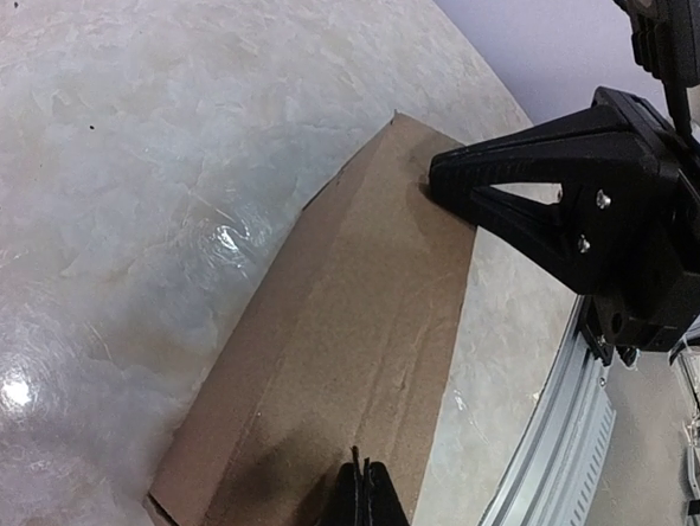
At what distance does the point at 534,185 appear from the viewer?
0.455 metres

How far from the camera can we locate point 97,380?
151mm

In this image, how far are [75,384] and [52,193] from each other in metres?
0.091

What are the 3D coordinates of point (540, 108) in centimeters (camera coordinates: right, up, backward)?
(29.5, 24.1, -57.4)

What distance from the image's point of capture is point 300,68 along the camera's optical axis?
11.66 inches

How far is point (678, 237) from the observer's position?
0.109 meters

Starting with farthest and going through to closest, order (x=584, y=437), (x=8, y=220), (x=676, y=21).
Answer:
(x=584, y=437)
(x=8, y=220)
(x=676, y=21)

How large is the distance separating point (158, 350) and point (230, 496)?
10.5 centimetres

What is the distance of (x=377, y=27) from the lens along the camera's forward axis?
39.2cm

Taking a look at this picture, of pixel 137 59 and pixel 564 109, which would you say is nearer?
pixel 137 59

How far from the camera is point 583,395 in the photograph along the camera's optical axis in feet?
1.153

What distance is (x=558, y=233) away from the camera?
154mm

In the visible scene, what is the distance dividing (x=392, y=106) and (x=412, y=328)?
269 millimetres

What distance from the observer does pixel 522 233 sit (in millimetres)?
149

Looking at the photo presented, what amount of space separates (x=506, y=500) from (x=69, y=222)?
0.317 meters

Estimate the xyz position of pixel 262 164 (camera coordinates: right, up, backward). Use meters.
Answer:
(-0.053, 0.059, -0.243)

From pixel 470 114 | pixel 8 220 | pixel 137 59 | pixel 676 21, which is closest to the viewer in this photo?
pixel 676 21

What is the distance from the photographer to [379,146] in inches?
6.32

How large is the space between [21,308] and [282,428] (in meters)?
0.134

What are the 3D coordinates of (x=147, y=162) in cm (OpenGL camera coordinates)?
(-10.7, 5.3, -19.9)

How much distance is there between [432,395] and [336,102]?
0.249m

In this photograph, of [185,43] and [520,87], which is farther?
[520,87]
